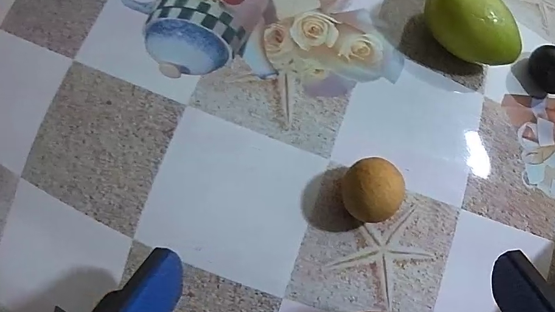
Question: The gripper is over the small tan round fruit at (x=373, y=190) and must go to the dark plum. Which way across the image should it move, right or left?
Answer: Right.

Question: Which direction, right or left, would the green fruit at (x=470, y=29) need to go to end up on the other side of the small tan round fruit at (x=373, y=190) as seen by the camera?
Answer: Left.

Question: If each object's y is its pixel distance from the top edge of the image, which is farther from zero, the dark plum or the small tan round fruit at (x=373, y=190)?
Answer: The small tan round fruit.

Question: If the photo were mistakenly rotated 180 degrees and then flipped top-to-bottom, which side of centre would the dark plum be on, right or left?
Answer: Left.

